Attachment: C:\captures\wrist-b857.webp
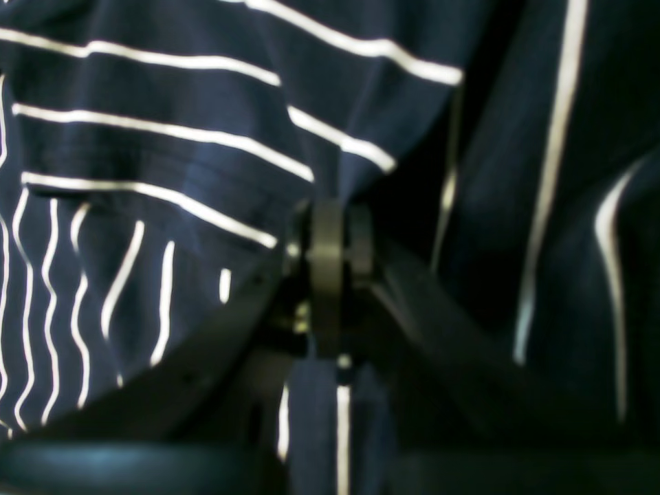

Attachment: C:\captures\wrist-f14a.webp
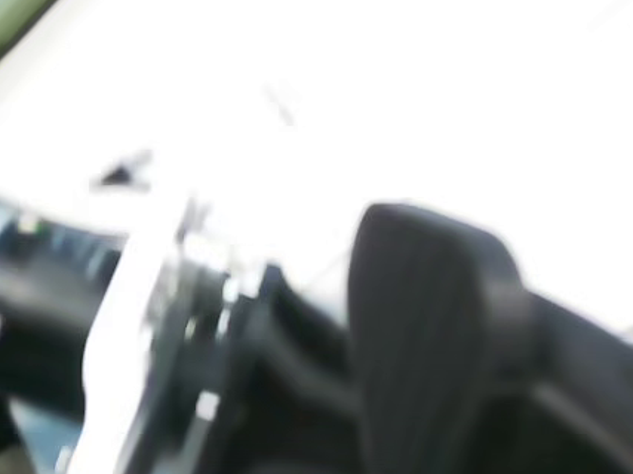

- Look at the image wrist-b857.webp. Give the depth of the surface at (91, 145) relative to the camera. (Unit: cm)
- approximately 15.8 cm
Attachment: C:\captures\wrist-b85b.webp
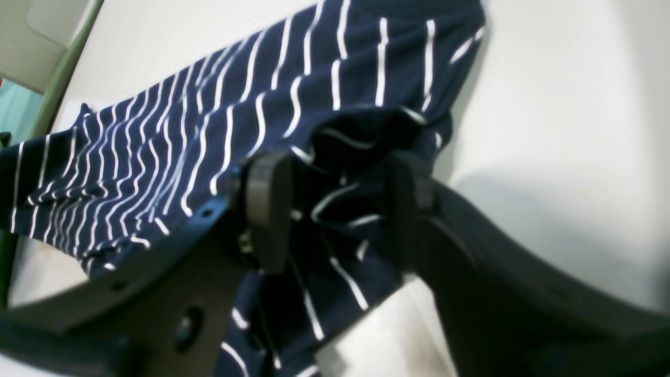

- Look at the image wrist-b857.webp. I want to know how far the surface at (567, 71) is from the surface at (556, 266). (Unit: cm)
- approximately 4.9 cm
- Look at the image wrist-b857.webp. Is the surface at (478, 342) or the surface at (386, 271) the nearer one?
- the surface at (478, 342)
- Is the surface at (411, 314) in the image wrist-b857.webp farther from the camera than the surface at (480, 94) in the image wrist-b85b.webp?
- no
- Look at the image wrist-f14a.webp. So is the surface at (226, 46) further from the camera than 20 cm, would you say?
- yes
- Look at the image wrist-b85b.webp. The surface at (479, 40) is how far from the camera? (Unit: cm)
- approximately 14.4 cm
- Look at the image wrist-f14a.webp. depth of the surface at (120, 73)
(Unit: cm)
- approximately 43.8 cm
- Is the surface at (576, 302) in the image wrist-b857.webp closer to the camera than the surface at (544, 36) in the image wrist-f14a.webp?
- yes
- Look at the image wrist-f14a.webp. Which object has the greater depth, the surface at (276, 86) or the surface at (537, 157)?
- the surface at (276, 86)
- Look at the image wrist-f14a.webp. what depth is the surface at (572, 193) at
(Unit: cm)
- approximately 30.2 cm
